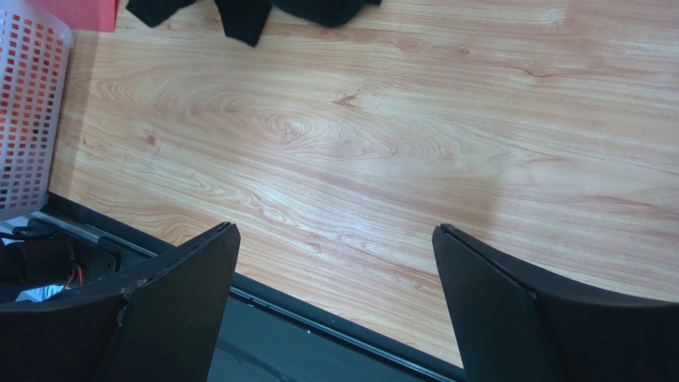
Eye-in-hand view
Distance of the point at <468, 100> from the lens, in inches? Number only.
11.3
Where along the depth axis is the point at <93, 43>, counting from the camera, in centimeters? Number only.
47.1
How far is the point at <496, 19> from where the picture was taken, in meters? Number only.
0.278
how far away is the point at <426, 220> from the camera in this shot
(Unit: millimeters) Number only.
298
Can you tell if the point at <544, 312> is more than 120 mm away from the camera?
no
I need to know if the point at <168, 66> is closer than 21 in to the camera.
yes
